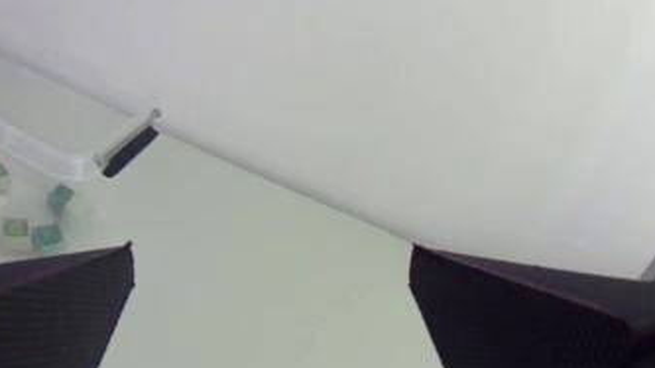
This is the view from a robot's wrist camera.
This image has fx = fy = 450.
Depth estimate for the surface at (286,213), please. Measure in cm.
Depth: 69.1 centimeters.
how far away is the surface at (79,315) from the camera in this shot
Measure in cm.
Somewhere near 7.2 centimeters.
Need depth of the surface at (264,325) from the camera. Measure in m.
I'd estimate 0.478 meters.
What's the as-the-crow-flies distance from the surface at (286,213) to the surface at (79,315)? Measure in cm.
Looks like 62.0 centimeters.
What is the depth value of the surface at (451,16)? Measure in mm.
It's about 632 millimeters away.
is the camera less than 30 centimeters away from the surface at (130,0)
no
